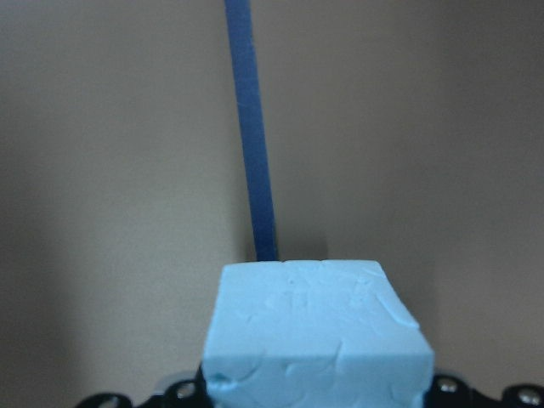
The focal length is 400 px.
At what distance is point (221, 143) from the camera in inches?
6.60

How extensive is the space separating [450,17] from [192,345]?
0.179 metres

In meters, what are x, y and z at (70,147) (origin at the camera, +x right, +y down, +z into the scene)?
(-0.088, -0.025, 0.171)

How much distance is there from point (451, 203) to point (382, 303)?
0.066m

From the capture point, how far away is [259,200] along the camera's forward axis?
0.562ft

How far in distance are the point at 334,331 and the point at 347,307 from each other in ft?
0.046

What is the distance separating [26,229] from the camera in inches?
7.03

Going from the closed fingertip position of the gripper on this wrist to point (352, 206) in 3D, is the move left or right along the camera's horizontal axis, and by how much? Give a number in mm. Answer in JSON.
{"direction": "right", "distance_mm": 22}

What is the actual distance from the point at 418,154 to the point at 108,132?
132 mm

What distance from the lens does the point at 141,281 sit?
18.0 cm

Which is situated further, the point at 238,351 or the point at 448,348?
the point at 448,348

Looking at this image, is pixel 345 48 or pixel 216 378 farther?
pixel 345 48

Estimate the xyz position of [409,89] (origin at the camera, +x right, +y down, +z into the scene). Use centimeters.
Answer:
(5.5, -4.6, 16.0)

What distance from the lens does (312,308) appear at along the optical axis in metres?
0.122

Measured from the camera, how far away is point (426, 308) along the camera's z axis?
0.577ft

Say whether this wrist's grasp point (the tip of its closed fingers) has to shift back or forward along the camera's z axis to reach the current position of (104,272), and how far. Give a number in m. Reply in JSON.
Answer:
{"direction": "forward", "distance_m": 0.020}

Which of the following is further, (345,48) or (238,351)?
(345,48)

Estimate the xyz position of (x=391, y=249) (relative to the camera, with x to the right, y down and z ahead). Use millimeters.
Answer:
(51, 20, 172)

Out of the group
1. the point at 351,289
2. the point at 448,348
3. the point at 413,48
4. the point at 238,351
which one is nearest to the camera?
the point at 238,351

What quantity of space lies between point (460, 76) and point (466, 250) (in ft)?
0.238

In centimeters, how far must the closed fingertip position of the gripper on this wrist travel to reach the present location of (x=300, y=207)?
5.7

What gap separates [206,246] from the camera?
0.176 metres

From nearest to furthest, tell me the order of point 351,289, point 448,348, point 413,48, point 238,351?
point 238,351 < point 351,289 < point 413,48 < point 448,348

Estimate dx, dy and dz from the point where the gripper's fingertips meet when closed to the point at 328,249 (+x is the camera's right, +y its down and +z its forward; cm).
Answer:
(1.2, -3.8, 1.3)

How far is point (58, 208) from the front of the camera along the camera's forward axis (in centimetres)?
17.6

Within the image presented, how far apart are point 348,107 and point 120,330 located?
0.473 feet

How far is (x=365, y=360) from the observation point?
101mm
